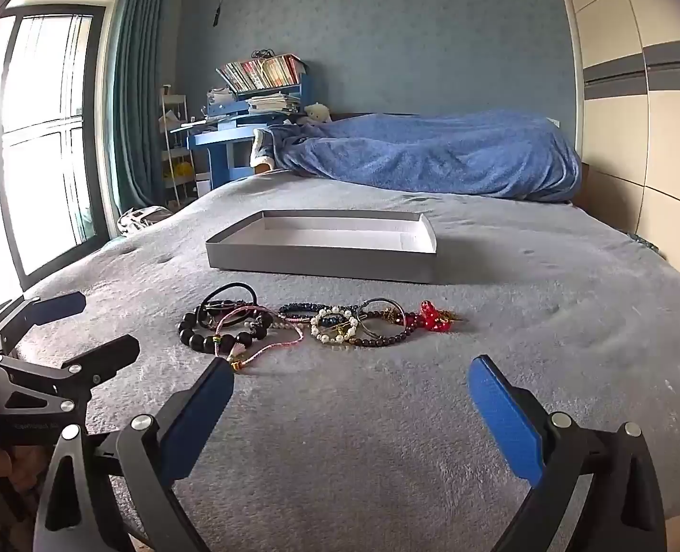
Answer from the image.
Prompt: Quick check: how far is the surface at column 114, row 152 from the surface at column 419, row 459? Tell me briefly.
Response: Roughly 221.9 centimeters in a straight line.

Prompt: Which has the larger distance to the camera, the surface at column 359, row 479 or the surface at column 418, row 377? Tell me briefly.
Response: the surface at column 418, row 377

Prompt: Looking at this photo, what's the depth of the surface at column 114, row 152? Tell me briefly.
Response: Approximately 140.0 centimeters.

